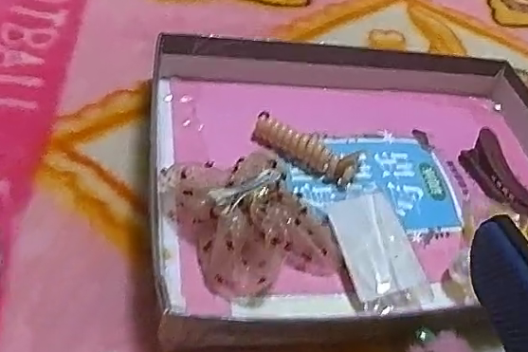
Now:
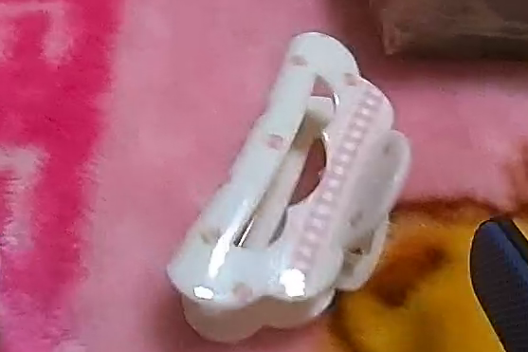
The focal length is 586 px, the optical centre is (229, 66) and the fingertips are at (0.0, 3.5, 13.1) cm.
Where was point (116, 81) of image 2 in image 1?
out of view
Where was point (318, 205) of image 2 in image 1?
out of view
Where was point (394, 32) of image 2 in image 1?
[164, 344]
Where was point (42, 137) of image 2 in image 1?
out of view
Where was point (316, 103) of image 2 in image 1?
out of view
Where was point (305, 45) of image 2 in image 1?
out of view
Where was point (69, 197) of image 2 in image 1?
out of view
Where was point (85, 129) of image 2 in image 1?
out of view
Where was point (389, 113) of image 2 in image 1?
out of view
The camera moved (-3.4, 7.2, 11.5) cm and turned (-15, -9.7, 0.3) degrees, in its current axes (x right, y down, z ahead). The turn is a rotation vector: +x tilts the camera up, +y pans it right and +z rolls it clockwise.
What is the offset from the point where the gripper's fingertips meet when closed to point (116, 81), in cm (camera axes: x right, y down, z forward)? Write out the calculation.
Match in image 1: out of view, so can't triangulate
Depth by eye: about 16.9 cm
Right of the camera = (x - centre x) * depth / focal length = (116 - 229) * 16.9 / 586 = -3.3 cm
Down from the camera = (y - centre y) * depth / focal length = (81 - 66) * 16.9 / 586 = 0.4 cm
From the fingertips = (right, down, depth) - fingertips = (-3.3, 0.4, 16.9) - (0.0, 3.5, 13.1) = (-3.3, -3.1, 3.8) cm
Is that point where the fingertips would close? no
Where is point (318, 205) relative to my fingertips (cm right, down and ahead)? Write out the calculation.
Match in image 1: out of view, so can't triangulate
Depth by eye: about 11.9 cm
Right of the camera = (x - centre x) * depth / focal length = (318 - 229) * 11.9 / 586 = 1.8 cm
Down from the camera = (y - centre y) * depth / focal length = (205 - 66) * 11.9 / 586 = 2.8 cm
From the fingertips = (right, down, depth) - fingertips = (1.8, 2.8, 11.9) - (0.0, 3.5, 13.1) = (1.8, -0.7, -1.2) cm
Is that point where the fingertips would close? yes
